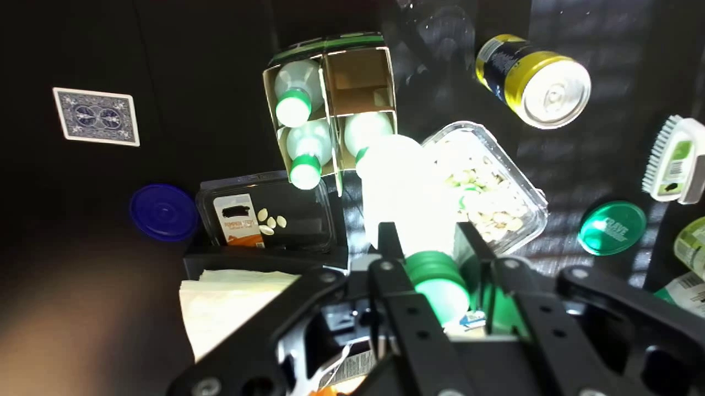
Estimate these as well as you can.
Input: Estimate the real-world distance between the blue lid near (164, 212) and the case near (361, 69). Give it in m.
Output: 0.348 m
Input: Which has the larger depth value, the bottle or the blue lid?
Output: the blue lid
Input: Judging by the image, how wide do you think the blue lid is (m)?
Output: 0.092 m
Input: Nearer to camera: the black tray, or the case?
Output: the case
